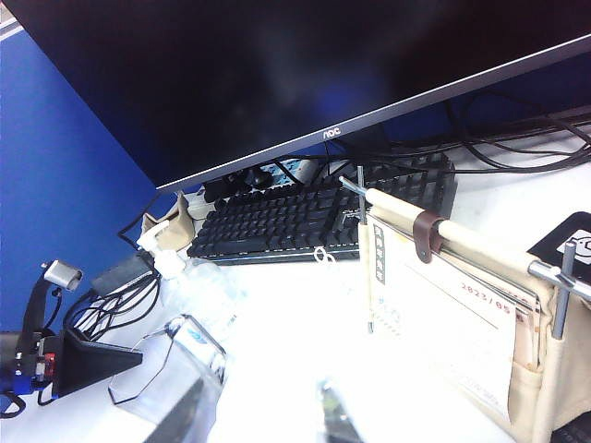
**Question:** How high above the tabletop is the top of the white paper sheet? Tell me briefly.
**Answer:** It reaches 4.8 inches.

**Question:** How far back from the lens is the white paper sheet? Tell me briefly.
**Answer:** Depth: 11.9 inches.

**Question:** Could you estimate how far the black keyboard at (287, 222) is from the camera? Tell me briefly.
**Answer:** 23.8 inches, roughly.

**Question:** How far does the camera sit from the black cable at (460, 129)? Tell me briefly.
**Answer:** The depth is 22.8 inches.

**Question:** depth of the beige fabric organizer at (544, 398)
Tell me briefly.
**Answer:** It's about 10.2 inches away.

